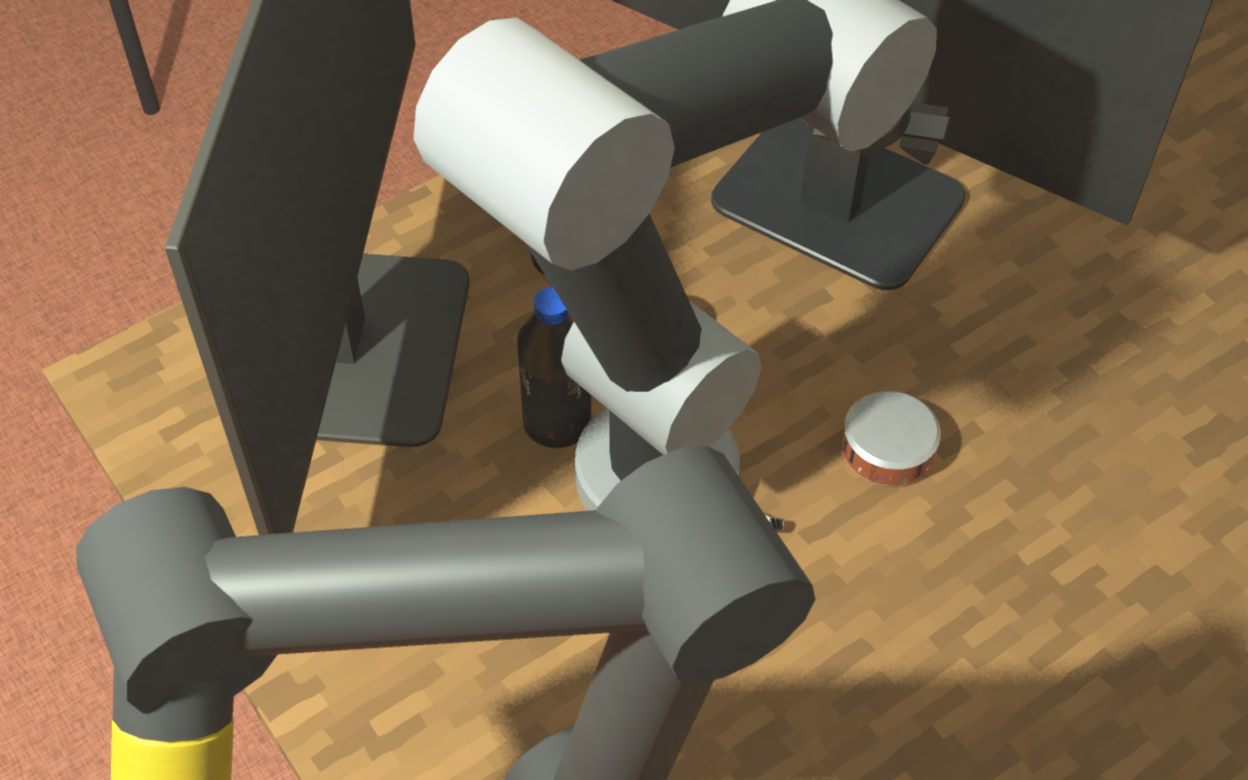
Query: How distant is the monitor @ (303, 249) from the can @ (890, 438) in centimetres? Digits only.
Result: 53
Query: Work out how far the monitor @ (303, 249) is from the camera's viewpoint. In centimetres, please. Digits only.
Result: 125
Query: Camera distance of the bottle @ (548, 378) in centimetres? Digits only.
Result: 138
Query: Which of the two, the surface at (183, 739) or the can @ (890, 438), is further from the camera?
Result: can @ (890, 438)
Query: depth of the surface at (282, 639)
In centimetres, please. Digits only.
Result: 88
